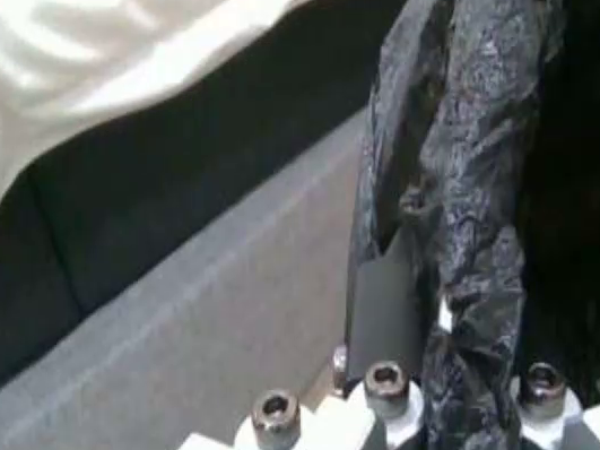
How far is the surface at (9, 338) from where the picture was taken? 426mm.
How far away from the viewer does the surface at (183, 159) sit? 487mm.
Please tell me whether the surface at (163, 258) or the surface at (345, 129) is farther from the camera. The surface at (345, 129).
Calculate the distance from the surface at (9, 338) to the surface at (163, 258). 121mm.
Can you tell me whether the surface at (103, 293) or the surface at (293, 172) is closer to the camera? The surface at (103, 293).
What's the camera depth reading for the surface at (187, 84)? 429mm.
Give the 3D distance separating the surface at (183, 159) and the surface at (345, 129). 197mm.
